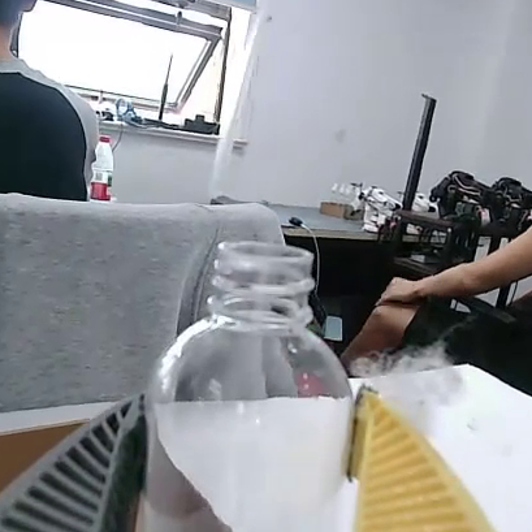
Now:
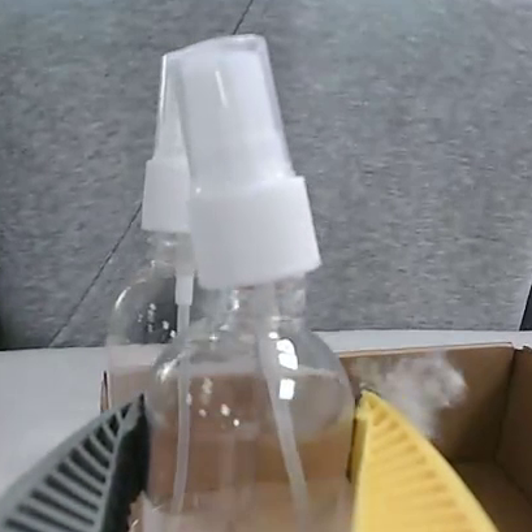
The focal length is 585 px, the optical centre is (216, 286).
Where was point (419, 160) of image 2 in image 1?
[90, 305]
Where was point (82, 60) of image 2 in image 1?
out of view
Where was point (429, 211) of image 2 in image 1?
[100, 332]
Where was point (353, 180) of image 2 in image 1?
[50, 318]
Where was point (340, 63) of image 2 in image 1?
[34, 256]
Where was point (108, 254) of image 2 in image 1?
out of view
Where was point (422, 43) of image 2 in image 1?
[83, 245]
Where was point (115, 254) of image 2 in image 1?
out of view
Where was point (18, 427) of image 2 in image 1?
out of view
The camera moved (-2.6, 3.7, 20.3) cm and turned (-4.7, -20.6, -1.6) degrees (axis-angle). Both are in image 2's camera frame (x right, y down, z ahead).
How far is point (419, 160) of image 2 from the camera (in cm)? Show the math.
In image 1: (90, 305)
Lens distortion: small
Without the rotation = (90, 305) rotated by (4.7, 20.6, 1.6) degrees = (303, 256)
Shift in x = 303 - 419 = -116 px
Pixels from centre = 303 - 216 = 87 px
Depth = (focal length × move right - pixels from centre × move ahead) / shift = (585 × (-2.6) - 87 × 20.3) / (-116) = (-1521 - 1766.1) / (-116) = -3287.1 / (-116) = 28.3 cm
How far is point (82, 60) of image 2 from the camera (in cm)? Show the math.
In image 1: out of view, so can't triangulate
Estimated depth ≈ 25.8 cm
